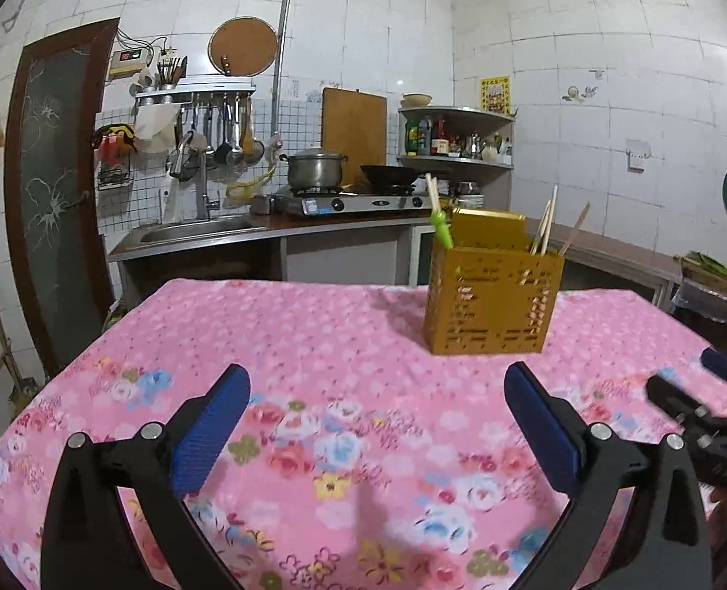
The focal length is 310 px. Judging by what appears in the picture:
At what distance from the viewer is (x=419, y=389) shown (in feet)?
0.96

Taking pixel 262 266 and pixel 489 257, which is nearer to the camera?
pixel 489 257

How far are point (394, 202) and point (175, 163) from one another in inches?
36.81

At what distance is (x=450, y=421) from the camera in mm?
251

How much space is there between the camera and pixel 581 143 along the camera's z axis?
4.134 ft

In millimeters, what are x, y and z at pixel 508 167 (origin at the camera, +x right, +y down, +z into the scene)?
(899, -787, 1660)

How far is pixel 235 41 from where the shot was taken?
105.3cm

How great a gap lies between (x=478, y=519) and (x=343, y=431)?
129 millimetres

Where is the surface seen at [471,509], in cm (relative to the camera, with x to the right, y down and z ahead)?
(7.1, 14.8, 16.5)

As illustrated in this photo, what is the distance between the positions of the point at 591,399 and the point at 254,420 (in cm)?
33.7

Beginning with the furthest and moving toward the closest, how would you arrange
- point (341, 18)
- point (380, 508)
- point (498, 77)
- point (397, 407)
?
point (498, 77), point (341, 18), point (397, 407), point (380, 508)

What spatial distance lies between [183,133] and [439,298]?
1.43m

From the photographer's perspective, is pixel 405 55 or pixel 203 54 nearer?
pixel 203 54

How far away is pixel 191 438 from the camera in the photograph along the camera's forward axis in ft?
0.23

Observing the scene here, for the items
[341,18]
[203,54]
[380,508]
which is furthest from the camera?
[341,18]

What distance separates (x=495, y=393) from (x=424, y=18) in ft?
8.01

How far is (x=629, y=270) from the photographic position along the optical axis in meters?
0.81

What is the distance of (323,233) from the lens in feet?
3.82

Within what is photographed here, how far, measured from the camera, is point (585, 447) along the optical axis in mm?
57

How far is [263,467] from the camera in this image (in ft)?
0.64

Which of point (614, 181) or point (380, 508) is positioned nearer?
point (380, 508)

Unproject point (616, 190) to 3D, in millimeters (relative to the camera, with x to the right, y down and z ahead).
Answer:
(1333, -536, 1165)

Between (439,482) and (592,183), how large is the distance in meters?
1.78
